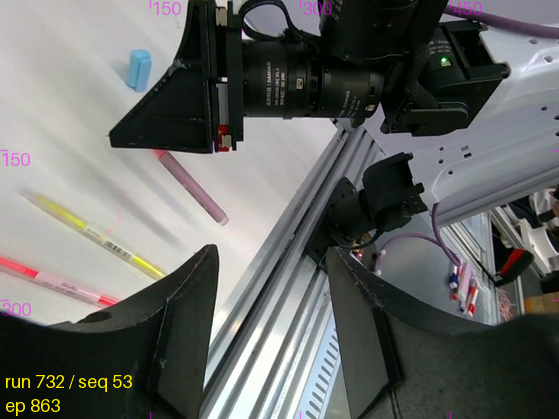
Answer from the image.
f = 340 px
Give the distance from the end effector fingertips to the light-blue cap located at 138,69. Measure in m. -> 0.331m
